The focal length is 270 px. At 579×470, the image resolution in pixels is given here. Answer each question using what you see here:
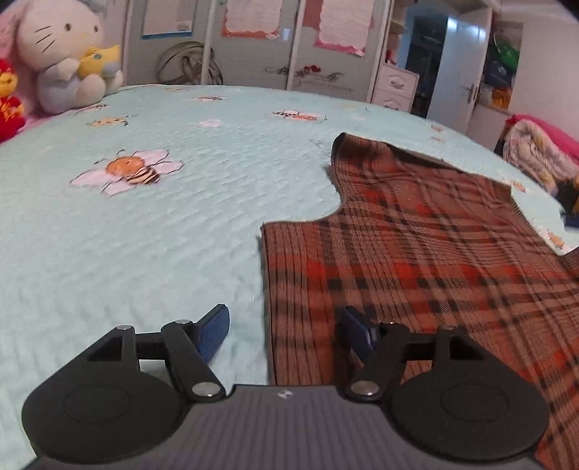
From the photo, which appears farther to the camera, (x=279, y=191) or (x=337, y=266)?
(x=279, y=191)

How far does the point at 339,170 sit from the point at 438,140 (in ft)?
2.265

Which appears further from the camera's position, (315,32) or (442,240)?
(315,32)

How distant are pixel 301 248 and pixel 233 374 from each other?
0.109m

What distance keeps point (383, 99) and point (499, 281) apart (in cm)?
224.7

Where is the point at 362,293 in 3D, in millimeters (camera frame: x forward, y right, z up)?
(179, 54, -33)

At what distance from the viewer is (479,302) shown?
0.593 feet

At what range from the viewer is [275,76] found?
178.9 cm

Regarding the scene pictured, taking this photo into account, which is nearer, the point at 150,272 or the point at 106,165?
the point at 150,272

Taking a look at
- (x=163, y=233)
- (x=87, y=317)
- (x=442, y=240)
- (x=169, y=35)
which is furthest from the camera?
(x=169, y=35)

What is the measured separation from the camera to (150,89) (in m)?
0.884

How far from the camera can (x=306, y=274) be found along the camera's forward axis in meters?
0.181

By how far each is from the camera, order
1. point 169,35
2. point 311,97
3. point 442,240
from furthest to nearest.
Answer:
point 169,35
point 311,97
point 442,240

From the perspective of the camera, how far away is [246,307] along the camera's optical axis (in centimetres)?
15.8

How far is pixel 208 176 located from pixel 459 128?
9.121 feet

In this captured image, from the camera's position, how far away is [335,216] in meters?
0.252

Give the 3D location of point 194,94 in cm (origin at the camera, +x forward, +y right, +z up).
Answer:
(76.1, -30.4, 50.4)

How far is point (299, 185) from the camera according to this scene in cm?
30.1

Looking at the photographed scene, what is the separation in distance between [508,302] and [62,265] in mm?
379

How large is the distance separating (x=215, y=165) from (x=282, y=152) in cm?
11.2

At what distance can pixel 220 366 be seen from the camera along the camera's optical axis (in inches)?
4.92

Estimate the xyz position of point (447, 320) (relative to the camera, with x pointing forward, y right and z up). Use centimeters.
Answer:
(16.5, 11.8, -5.5)

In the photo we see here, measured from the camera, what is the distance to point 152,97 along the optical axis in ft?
2.361
